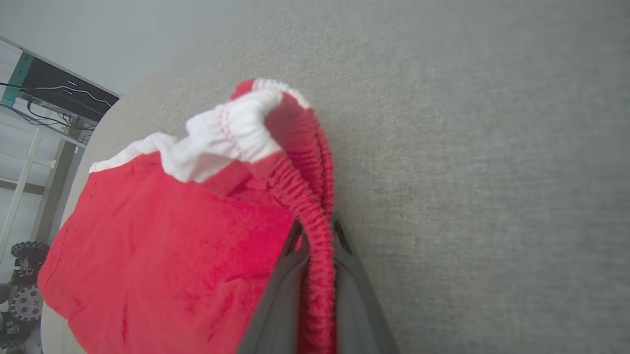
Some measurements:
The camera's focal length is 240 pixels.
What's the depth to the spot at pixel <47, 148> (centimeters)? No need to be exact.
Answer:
Approx. 174 cm.
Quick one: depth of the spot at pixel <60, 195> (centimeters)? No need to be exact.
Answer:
Approx. 175 cm.
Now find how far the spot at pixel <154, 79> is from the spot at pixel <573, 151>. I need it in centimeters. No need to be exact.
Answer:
Approx. 44 cm.
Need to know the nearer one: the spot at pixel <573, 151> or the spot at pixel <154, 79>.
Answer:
The spot at pixel <573, 151>.
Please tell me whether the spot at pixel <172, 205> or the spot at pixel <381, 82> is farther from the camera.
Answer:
The spot at pixel <172, 205>.
